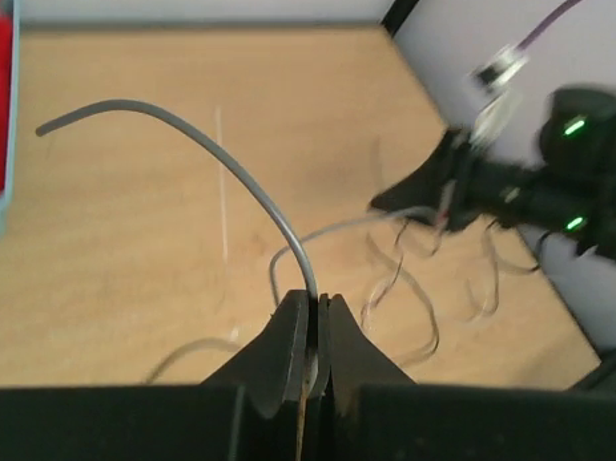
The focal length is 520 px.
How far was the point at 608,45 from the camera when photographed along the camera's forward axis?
0.756 meters

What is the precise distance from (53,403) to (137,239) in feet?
1.888

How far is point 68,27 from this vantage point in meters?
0.708

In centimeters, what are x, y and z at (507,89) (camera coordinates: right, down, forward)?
(17.6, -12.4, 45.9)

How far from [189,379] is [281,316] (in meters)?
0.445

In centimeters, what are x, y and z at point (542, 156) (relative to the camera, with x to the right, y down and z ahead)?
(18.9, -6.0, 41.7)

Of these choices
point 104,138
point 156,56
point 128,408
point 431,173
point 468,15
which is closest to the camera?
point 128,408

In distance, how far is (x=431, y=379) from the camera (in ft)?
2.115

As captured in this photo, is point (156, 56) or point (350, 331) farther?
point (156, 56)

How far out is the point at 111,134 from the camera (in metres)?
0.637

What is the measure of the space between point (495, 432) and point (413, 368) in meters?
0.642

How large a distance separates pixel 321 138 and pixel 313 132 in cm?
1.5

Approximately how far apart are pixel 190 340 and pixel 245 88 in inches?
15.52

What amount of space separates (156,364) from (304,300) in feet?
1.430

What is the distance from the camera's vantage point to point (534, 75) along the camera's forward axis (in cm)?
85.7

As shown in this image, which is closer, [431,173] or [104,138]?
[431,173]

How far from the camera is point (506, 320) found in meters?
0.746

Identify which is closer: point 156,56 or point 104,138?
point 104,138

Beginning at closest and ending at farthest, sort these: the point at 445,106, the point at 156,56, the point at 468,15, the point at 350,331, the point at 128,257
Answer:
the point at 350,331 → the point at 128,257 → the point at 156,56 → the point at 468,15 → the point at 445,106

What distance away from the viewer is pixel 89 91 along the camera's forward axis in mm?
657

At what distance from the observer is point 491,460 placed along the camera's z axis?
3.1 cm

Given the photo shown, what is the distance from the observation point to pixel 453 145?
1.546 feet

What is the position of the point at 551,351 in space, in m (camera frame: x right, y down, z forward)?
(0.358, 0.178, 0.751)
